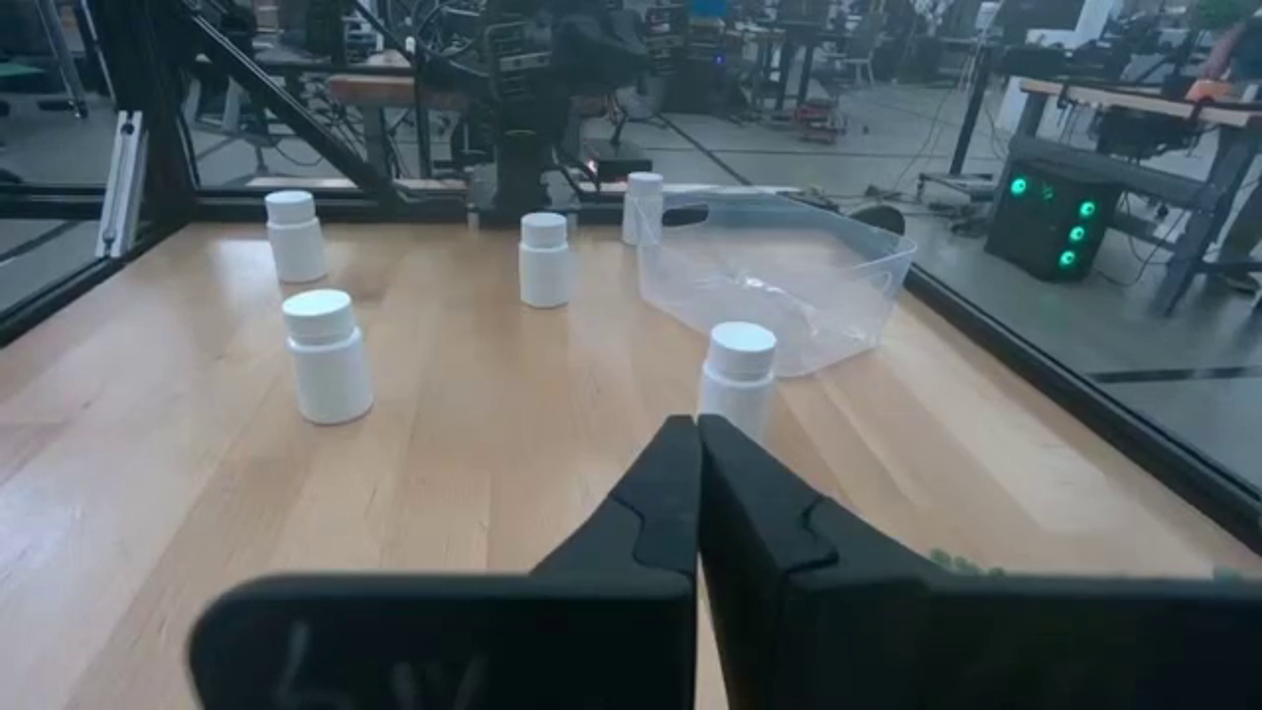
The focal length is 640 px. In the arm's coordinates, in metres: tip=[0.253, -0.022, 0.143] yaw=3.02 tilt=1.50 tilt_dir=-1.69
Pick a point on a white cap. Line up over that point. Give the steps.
White cap: at (742, 342)
Going straight down, the gripper lands: below the image
Error right in the image ~ 0.052 m
Error up in the image ~ 0.220 m
Image right, in the arm's axes = (cos(yaw), sin(yaw)) = (cos(3.02), sin(3.02)) = (-0.993, 0.121)
Image up, in the arm's axes = (-sin(yaw), cos(yaw)) = (-0.121, -0.993)
Move = error right * image right + error up * image up = 0.052 * (-0.993, 0.121) + 0.220 * (-0.121, -0.993) = (-0.078, -0.212) m
New position = tip + move = (0.253, -0.022) + (-0.078, -0.212) = (0.175, -0.234) m
Distance to move = sqrt((-0.078)**2 + (-0.212)**2) = 0.226 m
Lined up already (within 0.02 m)? 0.226 >= 0.02, so no
